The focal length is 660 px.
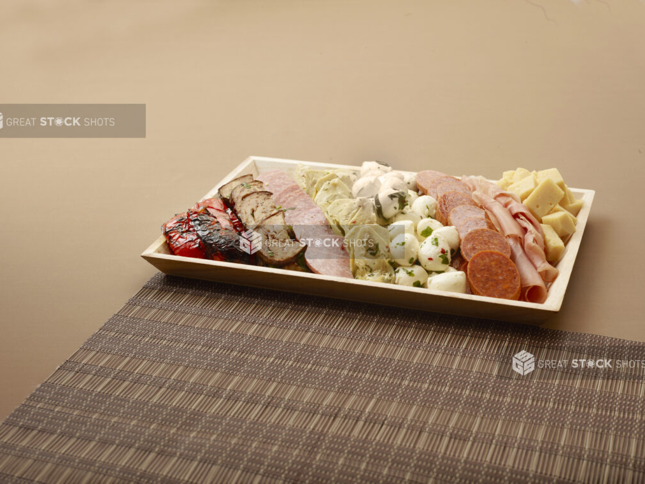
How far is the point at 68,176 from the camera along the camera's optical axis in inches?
130

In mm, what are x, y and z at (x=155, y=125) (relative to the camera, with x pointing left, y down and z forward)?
(977, -681, 3858)

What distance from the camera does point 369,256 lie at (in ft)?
6.95

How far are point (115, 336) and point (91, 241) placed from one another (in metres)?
0.80

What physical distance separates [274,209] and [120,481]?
3.58 feet

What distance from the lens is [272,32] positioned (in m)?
4.89

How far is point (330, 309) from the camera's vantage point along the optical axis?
2.09 metres

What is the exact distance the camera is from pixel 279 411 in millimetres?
1713

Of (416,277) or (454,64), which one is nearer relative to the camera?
(416,277)

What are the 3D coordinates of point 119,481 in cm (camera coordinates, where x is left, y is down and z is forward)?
(47, 55, 153)

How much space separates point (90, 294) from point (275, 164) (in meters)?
0.93

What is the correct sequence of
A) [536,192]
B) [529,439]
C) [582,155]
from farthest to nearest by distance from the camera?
1. [582,155]
2. [536,192]
3. [529,439]

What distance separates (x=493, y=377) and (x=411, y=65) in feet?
9.49

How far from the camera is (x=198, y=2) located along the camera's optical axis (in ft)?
17.4

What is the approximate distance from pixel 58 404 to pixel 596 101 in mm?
3132

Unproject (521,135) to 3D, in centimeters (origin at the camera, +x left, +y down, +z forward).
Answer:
(-103, -55, 342)

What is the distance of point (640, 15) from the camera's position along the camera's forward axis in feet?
14.6

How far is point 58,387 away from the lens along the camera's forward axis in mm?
1831

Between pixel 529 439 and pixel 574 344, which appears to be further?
pixel 574 344

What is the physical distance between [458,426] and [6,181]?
2.61 metres

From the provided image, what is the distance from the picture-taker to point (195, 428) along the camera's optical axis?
1.66m

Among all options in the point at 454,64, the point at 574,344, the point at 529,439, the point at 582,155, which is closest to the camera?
the point at 529,439
